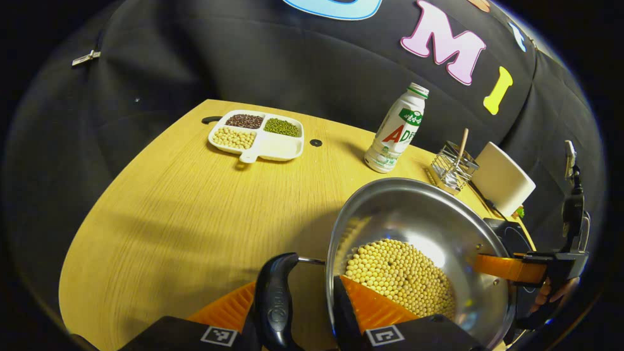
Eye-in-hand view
**the camera and the surface at <301, 187> less than 200 millimetres apart?**
no

**Any idea how far the surface at <342, 303> is from the surface at <399, 299>, in mm? A rough figure will do.**
I get 125 millimetres.

**What depth does the camera see the surface at <363, 153> at, in mm? A rough figure will do.**
435 millimetres.

**For this image, determine the depth of the surface at <399, 299>. Use mm. A rough figure will do.**
I'd say 165 millimetres.

**How far away does the surface at <152, 114> sit from the point where this was shot, in mm? A rough figure will do.**
About 436 millimetres from the camera.

**depth of the surface at <434, 288>
Use mm. A rough figure will do.**
It's roughly 183 millimetres from the lens.

**Estimate depth: the surface at <342, 303>. Use mm. A rough figure will do.**
The surface at <342, 303> sits about 94 millimetres away.

